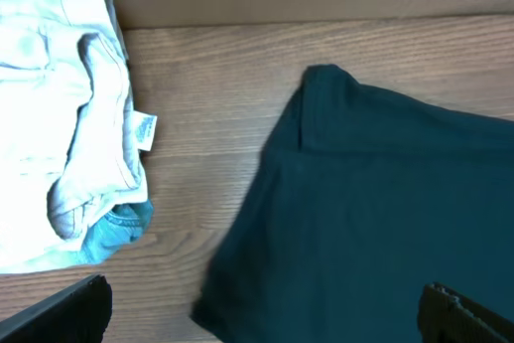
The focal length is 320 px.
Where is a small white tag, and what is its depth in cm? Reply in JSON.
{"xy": [143, 120], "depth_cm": 32.9}
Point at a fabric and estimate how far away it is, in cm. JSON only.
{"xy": [412, 194], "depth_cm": 38.8}
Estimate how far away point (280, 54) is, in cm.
40.5
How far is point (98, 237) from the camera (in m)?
0.32
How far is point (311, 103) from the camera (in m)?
0.39
